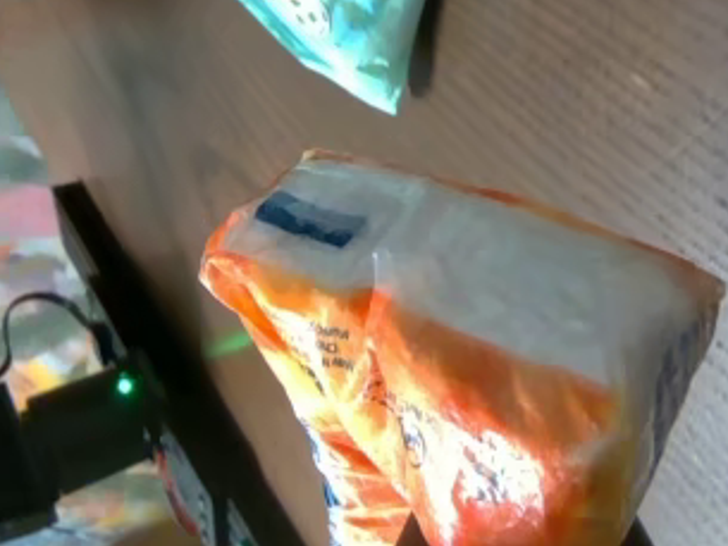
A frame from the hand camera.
The distance from the camera to the surface at <173, 468> is 49.4 cm.
Along the camera's viewing axis, the surface at <344, 394> is 7.7 cm out.
From the viewpoint of this photo, the surface at <519, 20> is 15.9 cm away.
The estimated depth of the surface at <564, 480> from the camera is 5.8 cm.
Measured point to point, the surface at <564, 480> and the surface at <600, 13> are 10.8 cm apart.
Between the surface at <600, 13> and the surface at <352, 528>, the one that lies farther from the camera is the surface at <600, 13>.
Straight-line distance, the surface at <519, 20> to the surface at <352, 528>: 11.0 cm.
The depth of the surface at <287, 275> is 7.9 cm.
